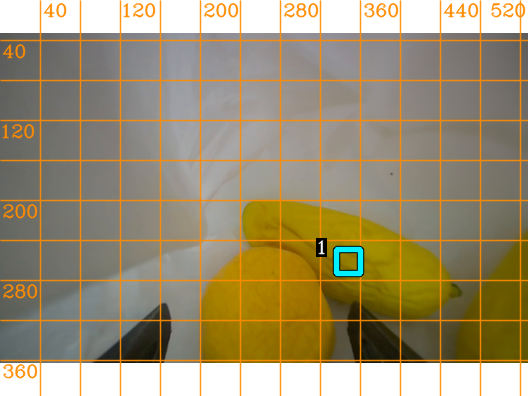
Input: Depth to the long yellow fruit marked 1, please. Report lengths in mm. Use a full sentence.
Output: The camera is separated from the long yellow fruit marked 1 by 104mm.
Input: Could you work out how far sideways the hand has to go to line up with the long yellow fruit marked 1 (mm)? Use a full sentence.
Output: Seen from the wrist camera, the long yellow fruit marked 1 is offset from the fingertips by 52mm to the right.
